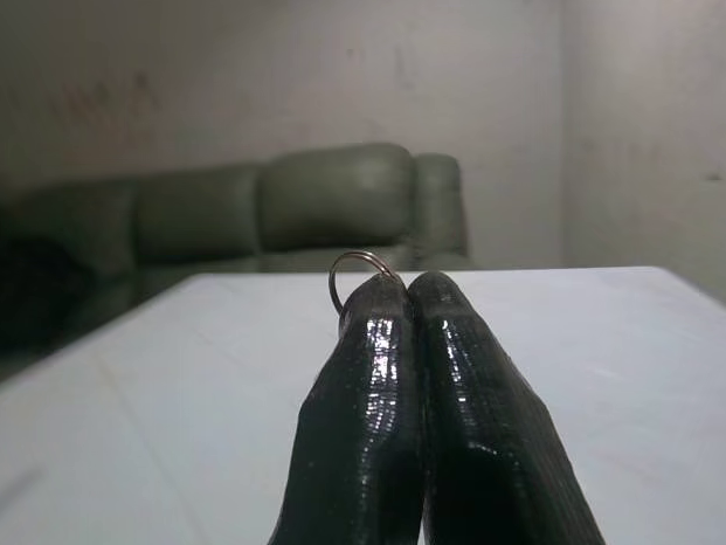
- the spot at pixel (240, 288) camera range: 0.858 meters
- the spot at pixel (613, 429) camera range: 0.344 meters
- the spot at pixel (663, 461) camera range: 0.310 meters
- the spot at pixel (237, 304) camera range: 0.801 meters
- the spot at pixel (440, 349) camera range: 0.071 meters
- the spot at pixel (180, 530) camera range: 0.291 meters
